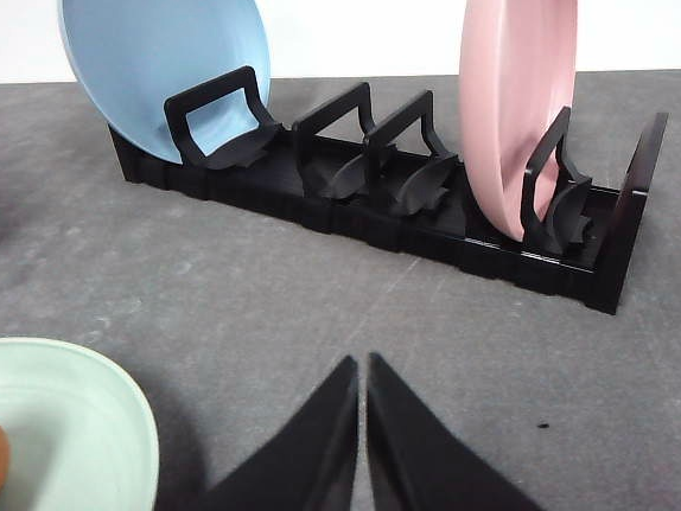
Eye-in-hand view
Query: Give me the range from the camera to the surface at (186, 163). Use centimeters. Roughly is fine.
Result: I'd estimate 44 centimeters.
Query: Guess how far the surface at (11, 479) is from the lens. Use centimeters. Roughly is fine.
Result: That's 24 centimeters.
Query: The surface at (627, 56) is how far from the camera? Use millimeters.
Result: Maybe 649 millimeters.
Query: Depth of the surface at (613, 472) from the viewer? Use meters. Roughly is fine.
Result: It's about 0.22 meters away.
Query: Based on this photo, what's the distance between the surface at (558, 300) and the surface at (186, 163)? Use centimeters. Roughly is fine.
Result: Approximately 30 centimeters.
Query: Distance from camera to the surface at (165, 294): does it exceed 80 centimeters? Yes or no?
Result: No
